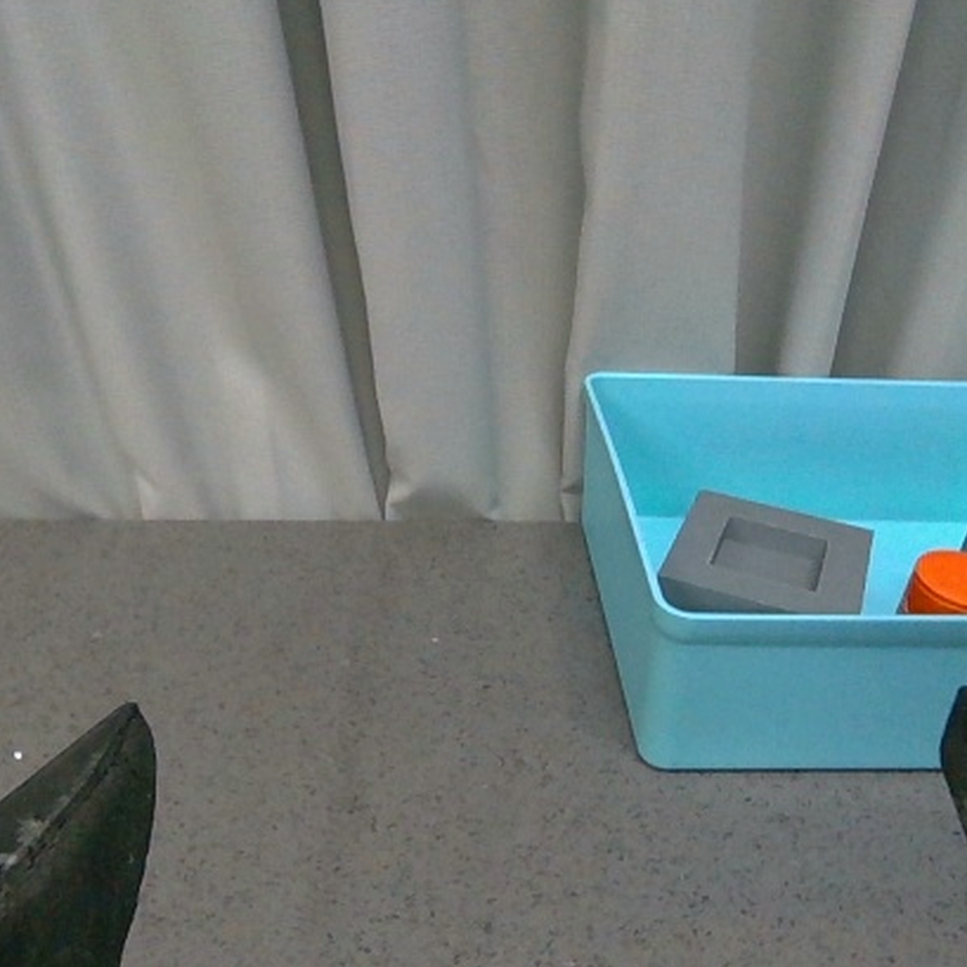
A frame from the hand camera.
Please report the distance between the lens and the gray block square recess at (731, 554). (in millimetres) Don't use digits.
four hundred seventy millimetres
